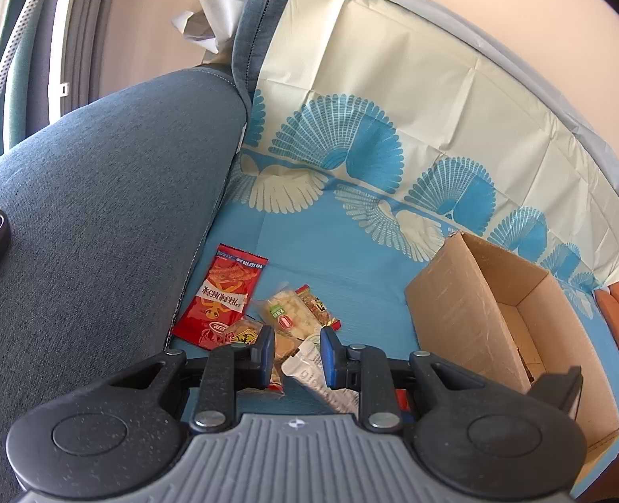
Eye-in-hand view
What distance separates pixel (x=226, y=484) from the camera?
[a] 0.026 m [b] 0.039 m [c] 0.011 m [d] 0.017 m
b
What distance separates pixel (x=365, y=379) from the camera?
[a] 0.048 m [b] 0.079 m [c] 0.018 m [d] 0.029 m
b
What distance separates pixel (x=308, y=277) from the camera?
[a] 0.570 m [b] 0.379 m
b
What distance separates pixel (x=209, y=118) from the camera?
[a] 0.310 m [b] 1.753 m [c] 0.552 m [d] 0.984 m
a
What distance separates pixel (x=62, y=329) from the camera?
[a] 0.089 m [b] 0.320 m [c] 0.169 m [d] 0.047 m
a
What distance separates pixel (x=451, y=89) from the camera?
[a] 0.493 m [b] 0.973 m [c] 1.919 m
a
